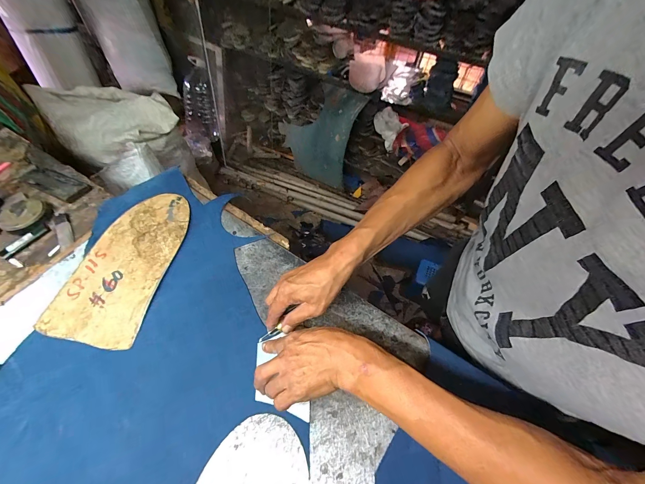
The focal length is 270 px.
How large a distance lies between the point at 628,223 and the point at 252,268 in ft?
1.447

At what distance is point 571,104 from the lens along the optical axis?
210 millimetres

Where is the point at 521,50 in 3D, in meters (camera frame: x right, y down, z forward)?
(0.186, -0.179, 0.252)

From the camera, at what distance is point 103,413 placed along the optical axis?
13.54 inches

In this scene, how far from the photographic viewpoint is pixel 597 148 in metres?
0.193

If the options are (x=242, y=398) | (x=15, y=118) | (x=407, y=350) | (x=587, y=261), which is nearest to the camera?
(x=587, y=261)

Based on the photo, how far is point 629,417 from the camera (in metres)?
0.200

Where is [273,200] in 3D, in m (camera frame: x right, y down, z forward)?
(-0.323, -0.269, 1.769)

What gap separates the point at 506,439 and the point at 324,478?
217mm

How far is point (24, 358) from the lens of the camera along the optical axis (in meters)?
0.384

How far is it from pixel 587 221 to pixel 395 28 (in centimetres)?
120.2

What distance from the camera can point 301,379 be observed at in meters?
0.301

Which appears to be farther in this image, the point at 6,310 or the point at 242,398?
the point at 6,310

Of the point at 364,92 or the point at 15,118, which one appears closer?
the point at 15,118

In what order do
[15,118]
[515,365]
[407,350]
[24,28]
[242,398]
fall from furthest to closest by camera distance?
[24,28]
[15,118]
[407,350]
[242,398]
[515,365]

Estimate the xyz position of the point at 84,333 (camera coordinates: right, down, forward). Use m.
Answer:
(-0.352, 0.135, 0.400)

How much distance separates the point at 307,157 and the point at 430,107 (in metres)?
0.795

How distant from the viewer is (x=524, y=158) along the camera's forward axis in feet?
0.856

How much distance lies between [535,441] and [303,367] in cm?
21.4

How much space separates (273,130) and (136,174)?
3.558ft

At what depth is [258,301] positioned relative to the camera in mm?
441

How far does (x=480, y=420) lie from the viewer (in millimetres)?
234

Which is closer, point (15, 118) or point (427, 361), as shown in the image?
point (427, 361)
